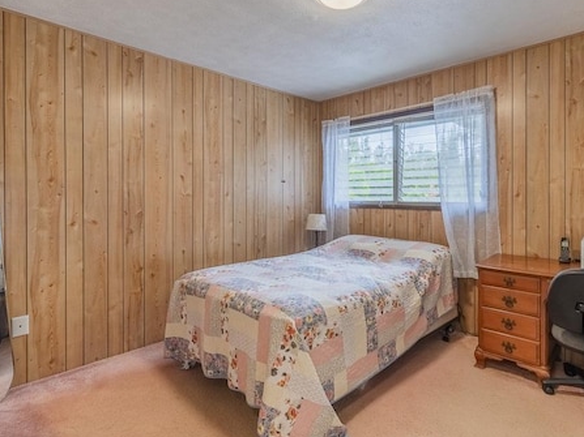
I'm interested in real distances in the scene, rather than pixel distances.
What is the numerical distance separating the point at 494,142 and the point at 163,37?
2.69 meters

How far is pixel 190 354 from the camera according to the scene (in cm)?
250

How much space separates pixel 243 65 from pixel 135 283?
2.03 meters

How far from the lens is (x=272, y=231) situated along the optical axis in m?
3.93

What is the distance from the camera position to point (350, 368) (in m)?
2.03

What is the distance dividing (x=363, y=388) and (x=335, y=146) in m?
2.55

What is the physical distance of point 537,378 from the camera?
2215 millimetres

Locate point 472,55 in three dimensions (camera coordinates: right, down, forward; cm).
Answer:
(149, -134, 270)

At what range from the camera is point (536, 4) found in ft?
6.34

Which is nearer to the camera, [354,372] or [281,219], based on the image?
[354,372]

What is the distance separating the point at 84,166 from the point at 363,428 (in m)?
2.52

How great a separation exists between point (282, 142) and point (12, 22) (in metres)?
2.31

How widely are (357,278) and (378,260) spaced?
0.69 m

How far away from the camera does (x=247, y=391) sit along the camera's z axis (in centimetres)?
194

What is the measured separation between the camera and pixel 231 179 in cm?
355

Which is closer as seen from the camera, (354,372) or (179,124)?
(354,372)

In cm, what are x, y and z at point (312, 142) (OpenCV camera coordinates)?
(28, -92, 425)

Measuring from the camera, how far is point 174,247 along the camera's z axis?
10.5 ft

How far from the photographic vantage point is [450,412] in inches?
79.0

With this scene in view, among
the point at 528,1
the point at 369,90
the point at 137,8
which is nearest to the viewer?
the point at 528,1

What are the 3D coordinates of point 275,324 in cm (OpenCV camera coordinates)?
(-7, 53, 183)

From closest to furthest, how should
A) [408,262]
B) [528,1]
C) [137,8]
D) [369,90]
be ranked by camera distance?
1. [528,1]
2. [137,8]
3. [408,262]
4. [369,90]

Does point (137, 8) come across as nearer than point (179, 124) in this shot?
Yes
